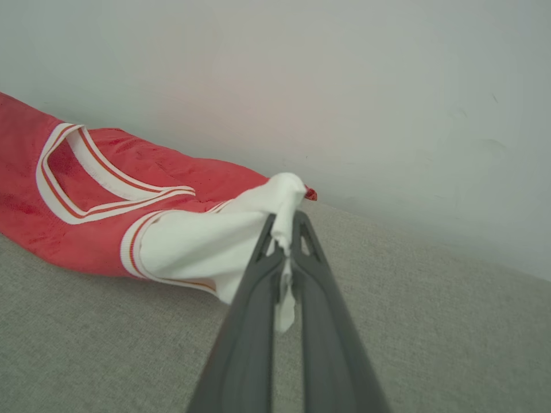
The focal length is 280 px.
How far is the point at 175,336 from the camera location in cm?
18.9

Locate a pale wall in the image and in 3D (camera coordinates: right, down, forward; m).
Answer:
[377, 86], at (0.132, -0.154, 0.351)

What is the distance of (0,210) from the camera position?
0.819 ft

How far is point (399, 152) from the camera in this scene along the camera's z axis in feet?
1.29

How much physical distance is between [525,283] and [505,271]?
21 millimetres

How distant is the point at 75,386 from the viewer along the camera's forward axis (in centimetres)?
16.1

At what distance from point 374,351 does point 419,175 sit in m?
0.29

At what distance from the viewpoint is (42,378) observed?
6.39 inches

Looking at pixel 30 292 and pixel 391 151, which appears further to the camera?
pixel 391 151

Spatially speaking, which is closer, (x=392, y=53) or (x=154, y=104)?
(x=392, y=53)

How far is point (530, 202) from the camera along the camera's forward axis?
36.6 centimetres

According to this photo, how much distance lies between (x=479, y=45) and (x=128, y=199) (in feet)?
1.31

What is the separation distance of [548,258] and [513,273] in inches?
8.23

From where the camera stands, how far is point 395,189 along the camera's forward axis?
1.412 ft

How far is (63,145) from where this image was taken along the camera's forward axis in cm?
29.1

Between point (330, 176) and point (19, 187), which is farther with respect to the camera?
point (330, 176)

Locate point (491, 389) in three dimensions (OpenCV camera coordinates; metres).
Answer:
(0.153, 0.130, 0.187)

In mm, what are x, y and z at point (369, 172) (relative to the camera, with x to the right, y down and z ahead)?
(146, -52, 429)
